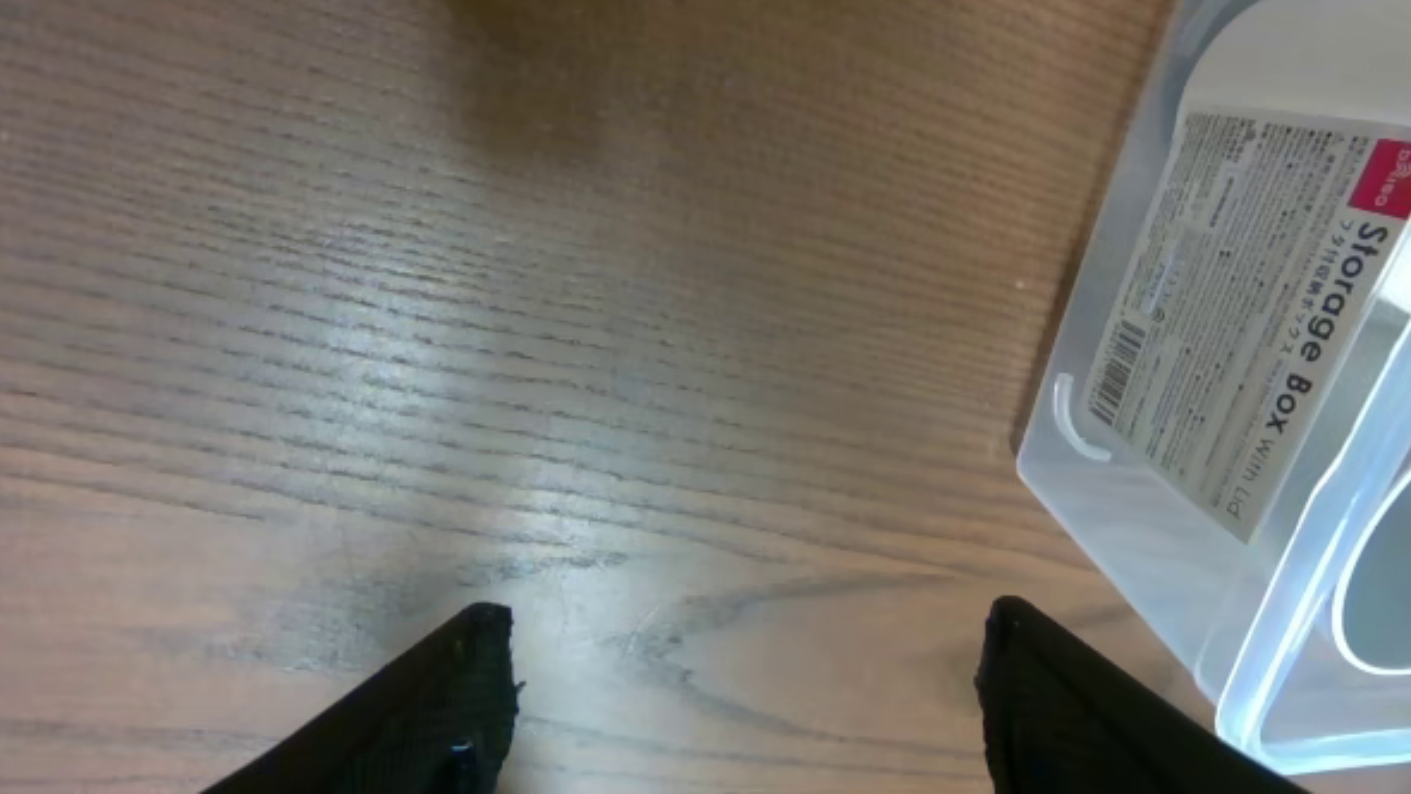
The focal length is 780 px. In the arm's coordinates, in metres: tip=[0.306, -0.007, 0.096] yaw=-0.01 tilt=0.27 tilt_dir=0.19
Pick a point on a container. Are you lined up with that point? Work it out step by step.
Container: pixel (1259, 431)
Where the gripper would land: (620, 336)
Error right in the picture ~ 0.109 m
Error up in the picture ~ 0.002 m
Picture right, in the arm's axes = (cos(yaw), sin(yaw)) = (cos(-0.01), sin(-0.01)) = (1.000, -0.010)
Picture up, in the arm's axes = (-sin(yaw), cos(yaw)) = (0.010, 1.000)
Move = error right * picture right + error up * picture up = 0.109 * (1.000, -0.010) + 0.002 * (0.010, 1.000) = (0.109, 0.001) m
New position = tip + move = (0.306, -0.007) + (0.109, 0.001) = (0.415, -0.006) m
Length of the move = sqrt(0.109**2 + 0.001**2) = 0.109 m
Lined up (within 0.02 m)? 0.109 >= 0.02, so no
